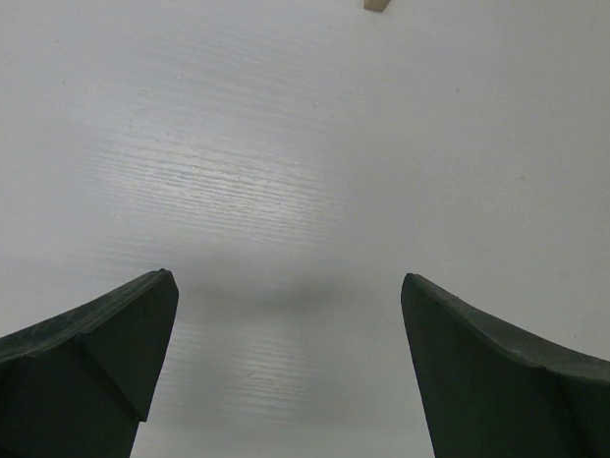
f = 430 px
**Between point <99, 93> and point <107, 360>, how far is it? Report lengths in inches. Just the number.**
7

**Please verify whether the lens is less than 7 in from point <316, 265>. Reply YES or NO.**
NO

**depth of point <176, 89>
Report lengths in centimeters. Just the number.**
23

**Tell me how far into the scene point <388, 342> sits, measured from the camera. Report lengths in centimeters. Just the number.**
25

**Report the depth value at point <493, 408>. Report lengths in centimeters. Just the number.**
8

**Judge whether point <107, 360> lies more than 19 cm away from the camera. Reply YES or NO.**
NO

